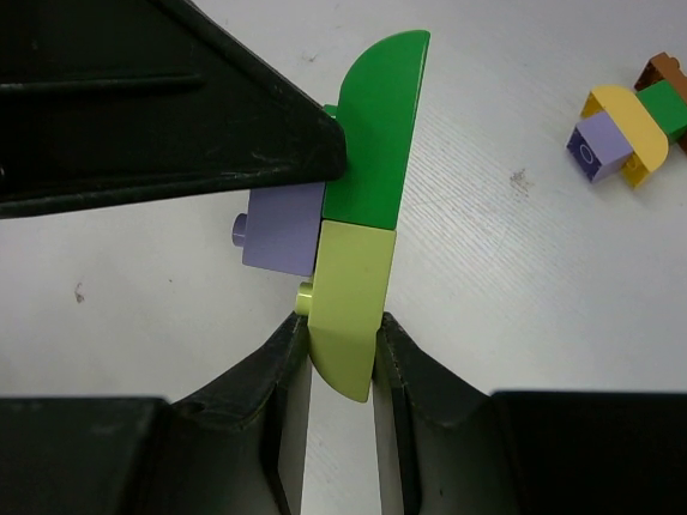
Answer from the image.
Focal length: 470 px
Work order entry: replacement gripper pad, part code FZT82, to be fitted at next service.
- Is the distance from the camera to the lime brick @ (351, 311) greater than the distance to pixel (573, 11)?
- Nope.
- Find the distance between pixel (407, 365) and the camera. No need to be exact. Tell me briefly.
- About 10 centimeters.
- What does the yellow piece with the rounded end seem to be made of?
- Plastic, by the look of it.
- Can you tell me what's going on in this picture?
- Black gripper fingers are holding a few colorful toy blocks above a scuffed white surface, with more blocks lying off to the right.
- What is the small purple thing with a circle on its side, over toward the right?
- It looks like a toy building block.
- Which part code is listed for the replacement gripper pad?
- FZT82
